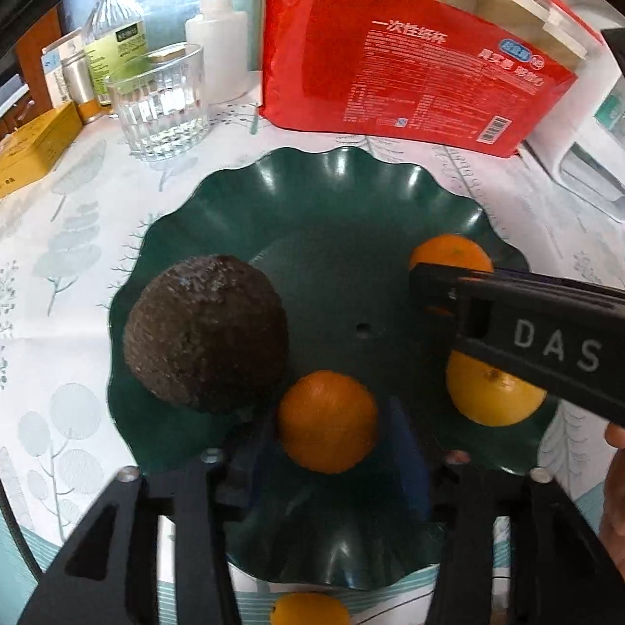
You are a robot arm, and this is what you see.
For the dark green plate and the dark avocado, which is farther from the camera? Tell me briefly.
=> The dark green plate is more distant.
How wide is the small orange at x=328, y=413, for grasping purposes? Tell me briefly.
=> The small orange at x=328, y=413: about 1.4 inches.
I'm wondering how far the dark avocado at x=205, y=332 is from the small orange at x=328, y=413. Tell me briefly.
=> approx 1.9 inches
